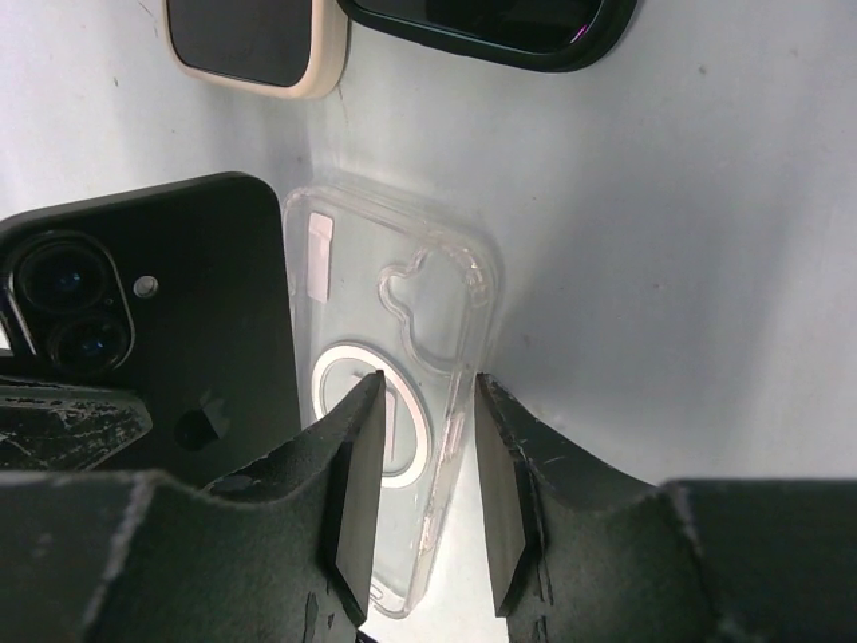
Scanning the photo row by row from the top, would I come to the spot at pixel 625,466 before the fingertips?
no
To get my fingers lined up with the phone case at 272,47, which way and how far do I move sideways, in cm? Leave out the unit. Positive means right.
-4.4
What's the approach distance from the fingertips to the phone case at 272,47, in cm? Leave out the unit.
7.1
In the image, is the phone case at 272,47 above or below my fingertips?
above
